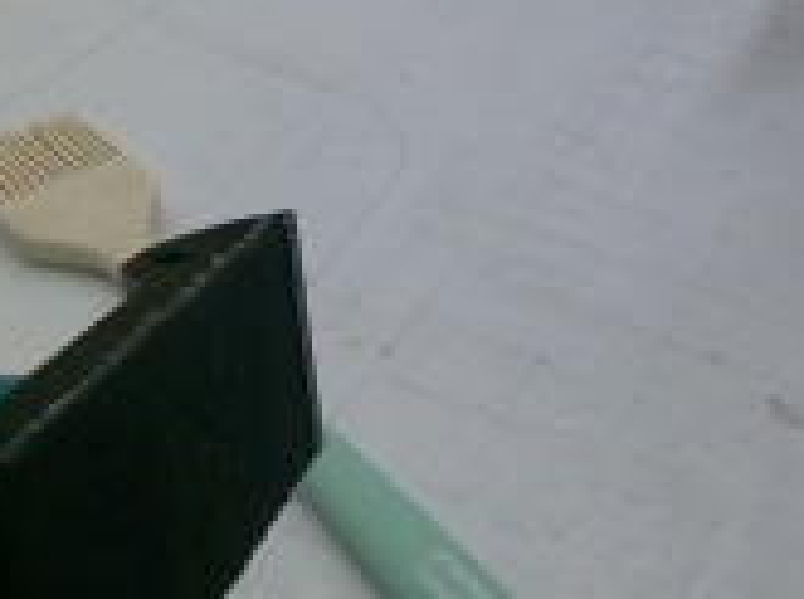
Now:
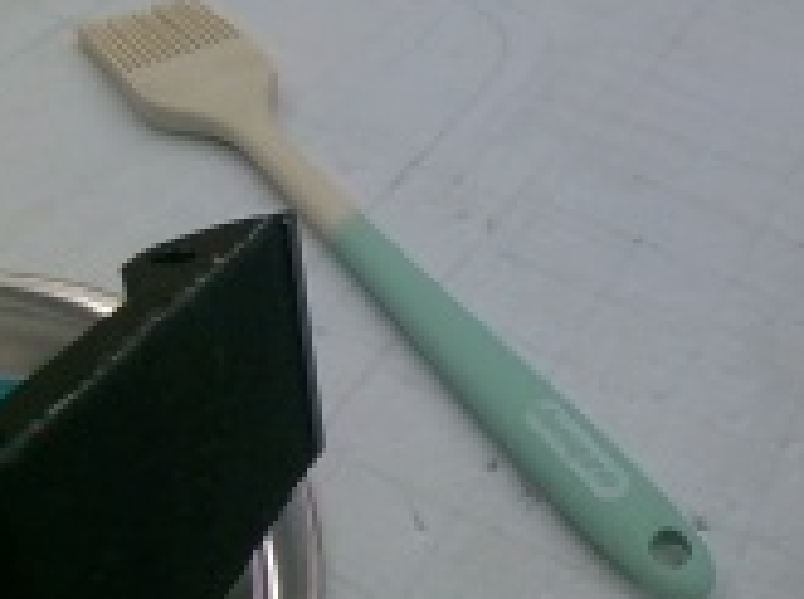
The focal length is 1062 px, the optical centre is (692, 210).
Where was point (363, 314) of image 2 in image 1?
hidden
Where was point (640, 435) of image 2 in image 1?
[539, 579]
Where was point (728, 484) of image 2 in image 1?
out of view
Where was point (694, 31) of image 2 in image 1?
[600, 127]
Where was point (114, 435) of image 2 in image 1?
on the gripper
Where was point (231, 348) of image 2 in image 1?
on the gripper
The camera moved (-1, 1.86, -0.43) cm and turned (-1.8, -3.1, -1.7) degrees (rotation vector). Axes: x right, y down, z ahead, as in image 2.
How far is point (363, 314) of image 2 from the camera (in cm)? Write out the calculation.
Match in image 1: hidden, so can't triangulate
Estimated depth ≈ 21.6 cm
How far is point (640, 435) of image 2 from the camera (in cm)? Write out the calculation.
Match in image 1: (539, 579)
Lens distortion: small
With the camera's turn undone = (539, 579) rotated by (1.8, 3.1, 1.7) degrees = (588, 536)
Shift in y = 536 − 435 = 101 px
Pixels from centre = 536 − 210 = 326 px
Depth = (focal length × move down − pixels from centre × move ahead) / shift = (1062 × 1.86 − 326 × (-0.43)) / 101 = (1975.32 − (-140.18)) / 101 = 2115.5 / 101 = 20.9 cm
